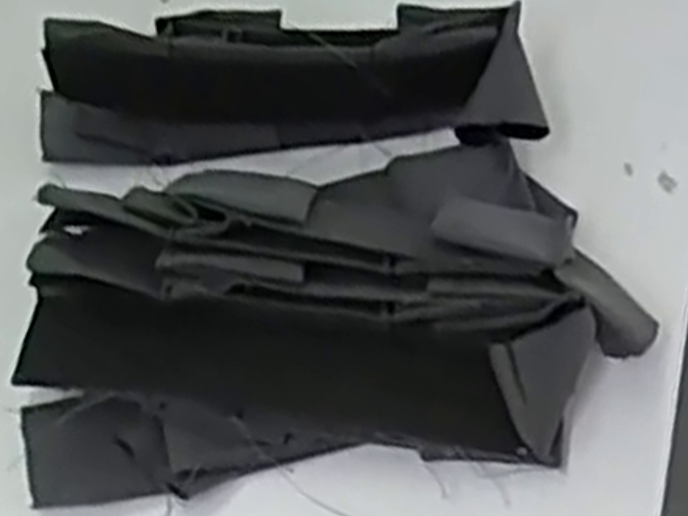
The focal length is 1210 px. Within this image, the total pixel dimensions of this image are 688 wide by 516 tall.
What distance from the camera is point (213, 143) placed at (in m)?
0.523

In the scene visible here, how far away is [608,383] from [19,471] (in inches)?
8.49

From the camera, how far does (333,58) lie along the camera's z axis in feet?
1.580

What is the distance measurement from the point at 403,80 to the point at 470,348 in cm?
11.8

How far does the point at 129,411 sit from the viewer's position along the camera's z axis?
0.427 m

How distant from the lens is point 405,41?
48.4 cm

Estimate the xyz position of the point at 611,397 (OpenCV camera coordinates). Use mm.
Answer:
(99, 51, 450)

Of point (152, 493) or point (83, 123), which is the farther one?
point (83, 123)

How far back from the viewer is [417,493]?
42.5cm

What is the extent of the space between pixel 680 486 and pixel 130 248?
0.923 metres

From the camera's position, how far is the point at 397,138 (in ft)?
1.719

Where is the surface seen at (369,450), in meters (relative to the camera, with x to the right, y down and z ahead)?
(0.009, 0.068, 0.432)

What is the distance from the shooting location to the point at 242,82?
50.0 centimetres

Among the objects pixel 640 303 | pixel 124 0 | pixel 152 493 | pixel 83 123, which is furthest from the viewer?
pixel 124 0

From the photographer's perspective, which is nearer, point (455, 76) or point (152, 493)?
point (152, 493)

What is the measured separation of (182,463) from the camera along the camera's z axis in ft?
1.394

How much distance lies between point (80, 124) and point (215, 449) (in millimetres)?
173

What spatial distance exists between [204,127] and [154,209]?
0.288ft

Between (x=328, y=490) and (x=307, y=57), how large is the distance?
171 mm

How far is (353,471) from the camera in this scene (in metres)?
0.428

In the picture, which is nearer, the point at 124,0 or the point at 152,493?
the point at 152,493

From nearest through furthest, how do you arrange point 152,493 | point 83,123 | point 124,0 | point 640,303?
point 152,493
point 640,303
point 83,123
point 124,0

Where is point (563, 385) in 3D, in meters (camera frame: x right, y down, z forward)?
(0.077, 0.044, 0.428)
